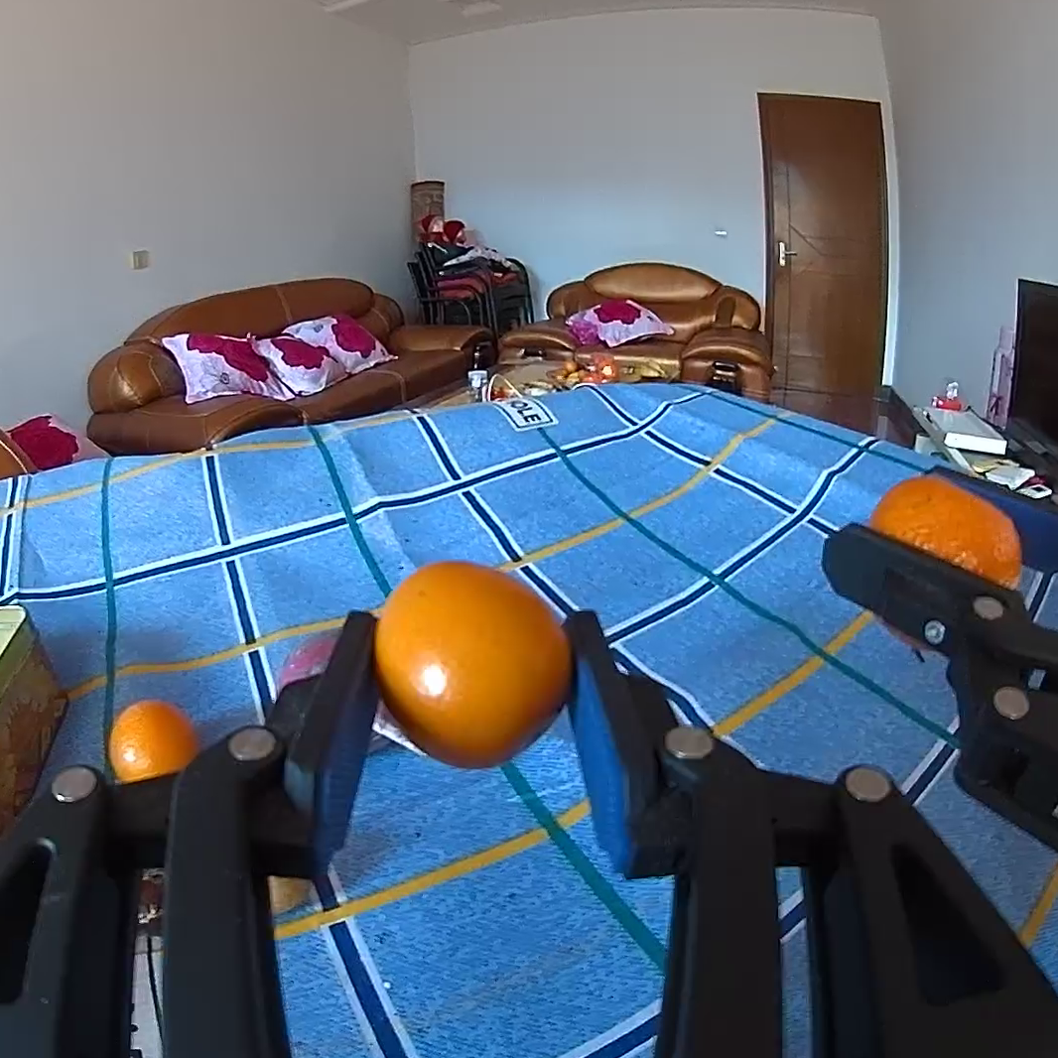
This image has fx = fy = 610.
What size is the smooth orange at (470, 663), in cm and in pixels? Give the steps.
Real size ≈ 3.5 cm
Endpoints: (396, 589), (540, 733)
Size in pixels = sqrt((540 - 396)^2 + (733 - 589)^2) = 204 px
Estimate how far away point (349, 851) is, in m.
0.171
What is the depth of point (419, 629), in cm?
9.8
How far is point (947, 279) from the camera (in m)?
2.416
